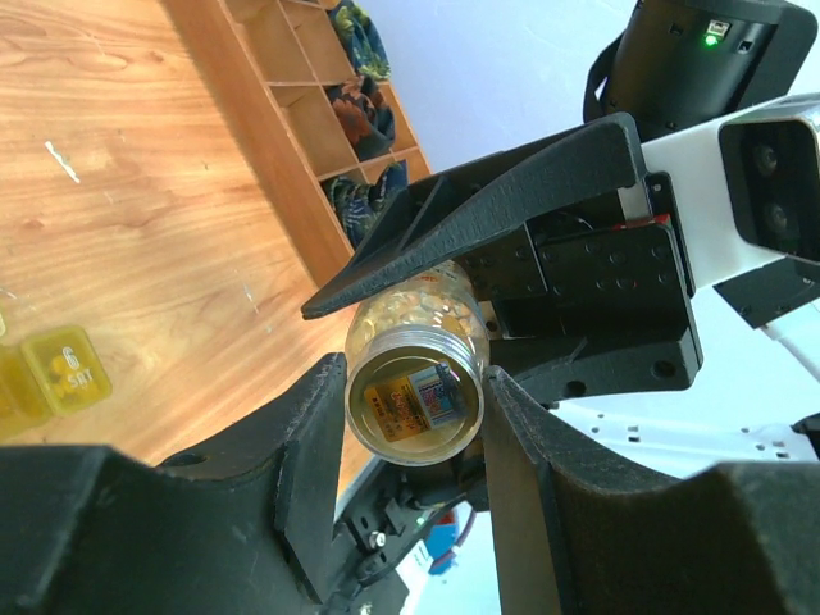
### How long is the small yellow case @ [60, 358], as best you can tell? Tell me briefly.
close to 4.0 centimetres

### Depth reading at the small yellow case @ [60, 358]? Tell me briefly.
Approximately 24.0 centimetres.

